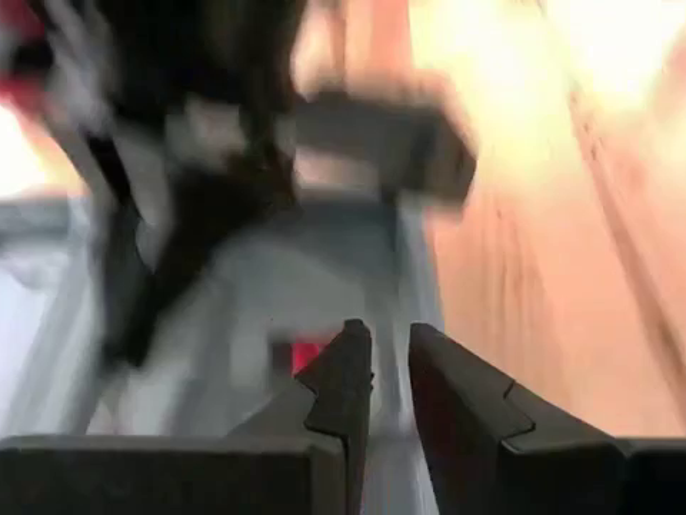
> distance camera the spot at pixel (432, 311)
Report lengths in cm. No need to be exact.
18
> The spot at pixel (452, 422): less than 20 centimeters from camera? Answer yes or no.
yes
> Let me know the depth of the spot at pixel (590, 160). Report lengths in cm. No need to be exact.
24
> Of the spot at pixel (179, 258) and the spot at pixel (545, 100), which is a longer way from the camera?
spot at pixel (545, 100)
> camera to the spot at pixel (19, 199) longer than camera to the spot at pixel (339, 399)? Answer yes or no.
yes
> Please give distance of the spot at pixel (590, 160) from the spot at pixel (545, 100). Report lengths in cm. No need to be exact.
5
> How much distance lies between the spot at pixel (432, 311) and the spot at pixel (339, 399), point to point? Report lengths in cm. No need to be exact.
12
